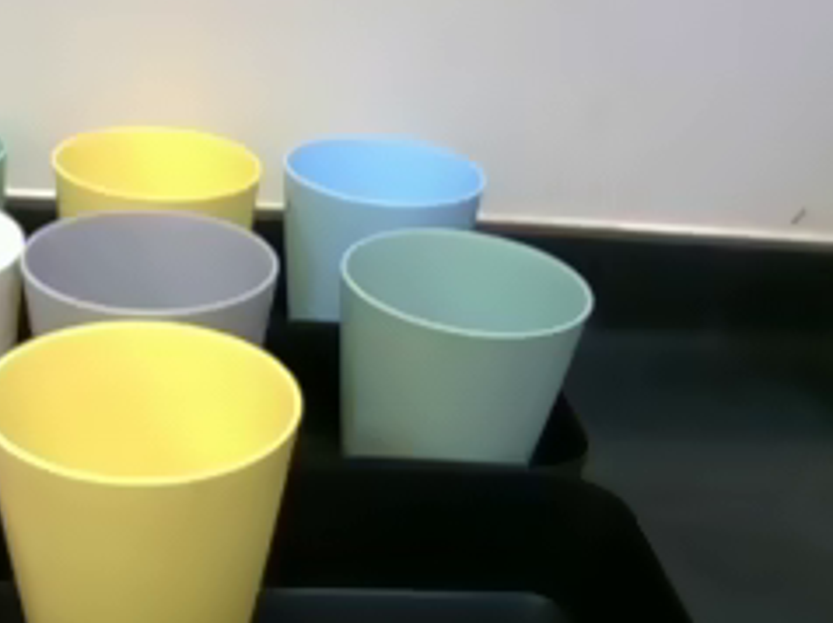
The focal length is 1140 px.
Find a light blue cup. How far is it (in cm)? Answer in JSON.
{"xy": [376, 169], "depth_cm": 44.6}
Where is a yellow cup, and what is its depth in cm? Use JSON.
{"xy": [141, 411], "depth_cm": 29.4}
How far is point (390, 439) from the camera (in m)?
0.339
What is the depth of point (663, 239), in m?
0.489
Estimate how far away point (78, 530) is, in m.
0.242
